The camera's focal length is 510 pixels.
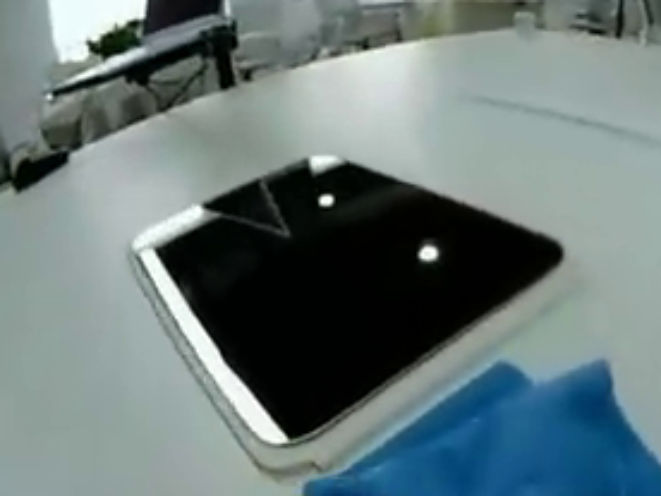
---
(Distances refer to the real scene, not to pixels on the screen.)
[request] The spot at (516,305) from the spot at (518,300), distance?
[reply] 0.003 m
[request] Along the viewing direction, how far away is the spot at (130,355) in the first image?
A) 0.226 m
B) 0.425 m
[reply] A
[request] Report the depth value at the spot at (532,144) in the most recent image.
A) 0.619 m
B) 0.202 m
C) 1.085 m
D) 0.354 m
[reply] D
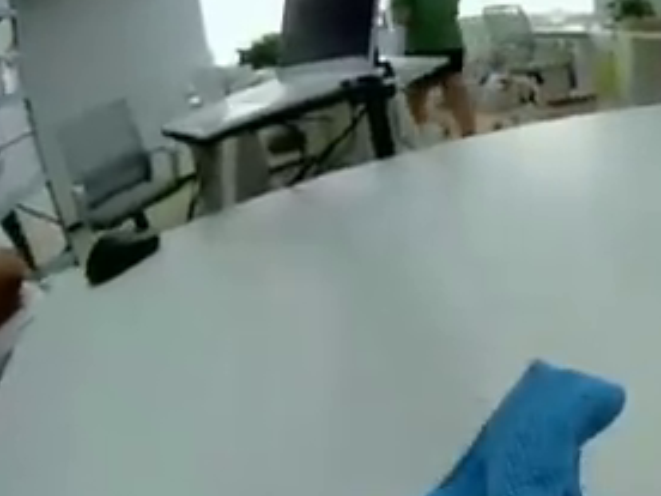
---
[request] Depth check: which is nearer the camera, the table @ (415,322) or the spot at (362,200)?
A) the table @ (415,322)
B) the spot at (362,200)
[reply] A
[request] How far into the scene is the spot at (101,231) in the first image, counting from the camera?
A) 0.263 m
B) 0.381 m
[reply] B
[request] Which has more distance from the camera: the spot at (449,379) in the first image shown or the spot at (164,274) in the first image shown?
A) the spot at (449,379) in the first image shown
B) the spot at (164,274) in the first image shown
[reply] B
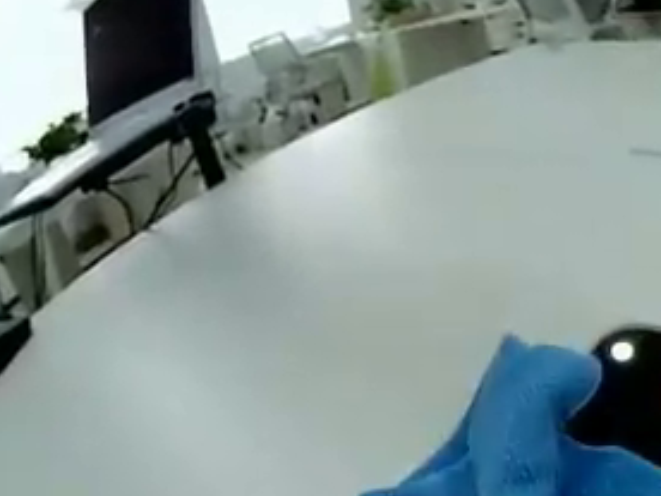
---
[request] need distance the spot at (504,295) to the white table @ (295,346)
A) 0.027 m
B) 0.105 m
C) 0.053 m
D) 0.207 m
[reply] B
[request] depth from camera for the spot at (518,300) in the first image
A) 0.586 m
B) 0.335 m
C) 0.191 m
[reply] C
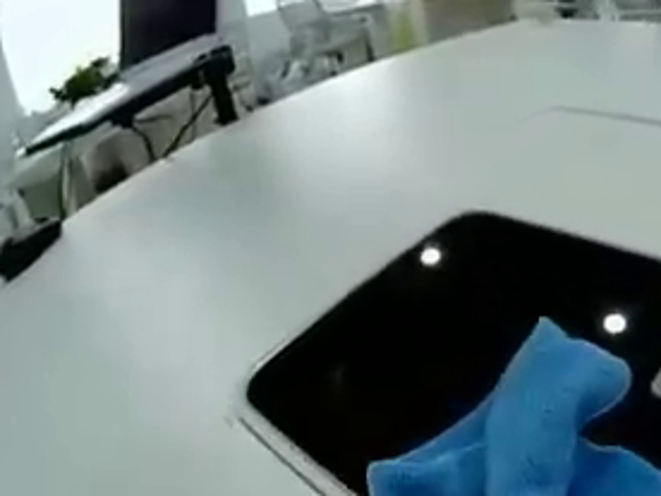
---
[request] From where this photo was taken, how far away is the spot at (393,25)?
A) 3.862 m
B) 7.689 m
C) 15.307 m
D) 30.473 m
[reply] A
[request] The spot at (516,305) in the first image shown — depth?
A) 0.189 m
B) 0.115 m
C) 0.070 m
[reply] A
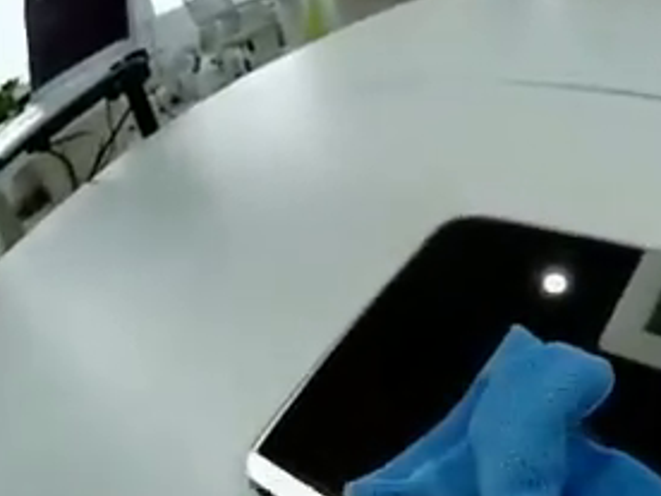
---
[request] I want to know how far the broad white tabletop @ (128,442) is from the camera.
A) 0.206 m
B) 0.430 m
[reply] A
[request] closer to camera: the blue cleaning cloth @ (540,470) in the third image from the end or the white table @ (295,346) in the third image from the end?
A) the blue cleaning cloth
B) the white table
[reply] A
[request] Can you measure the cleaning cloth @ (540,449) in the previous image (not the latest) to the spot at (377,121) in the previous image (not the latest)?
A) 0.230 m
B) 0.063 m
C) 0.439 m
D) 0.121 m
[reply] C
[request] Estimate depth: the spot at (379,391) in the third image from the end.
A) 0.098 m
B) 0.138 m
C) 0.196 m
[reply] C
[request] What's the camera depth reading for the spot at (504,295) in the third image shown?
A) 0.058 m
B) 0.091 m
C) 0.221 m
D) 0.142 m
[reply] C
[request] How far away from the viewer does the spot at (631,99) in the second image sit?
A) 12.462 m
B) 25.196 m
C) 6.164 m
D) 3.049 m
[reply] D
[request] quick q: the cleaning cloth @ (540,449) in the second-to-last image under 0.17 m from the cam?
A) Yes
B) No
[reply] A
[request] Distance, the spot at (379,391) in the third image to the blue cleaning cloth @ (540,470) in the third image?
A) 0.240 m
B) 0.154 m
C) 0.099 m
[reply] C
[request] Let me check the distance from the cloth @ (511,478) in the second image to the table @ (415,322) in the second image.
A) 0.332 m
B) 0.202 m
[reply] B
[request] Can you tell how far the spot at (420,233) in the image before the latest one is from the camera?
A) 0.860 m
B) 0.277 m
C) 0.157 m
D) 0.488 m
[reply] B
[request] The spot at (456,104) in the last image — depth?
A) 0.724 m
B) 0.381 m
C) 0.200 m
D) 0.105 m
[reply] B
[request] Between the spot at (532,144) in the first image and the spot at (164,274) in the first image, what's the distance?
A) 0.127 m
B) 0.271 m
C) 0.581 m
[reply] B
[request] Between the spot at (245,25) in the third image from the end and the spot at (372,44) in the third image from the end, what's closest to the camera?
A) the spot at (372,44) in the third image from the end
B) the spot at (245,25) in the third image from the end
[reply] A
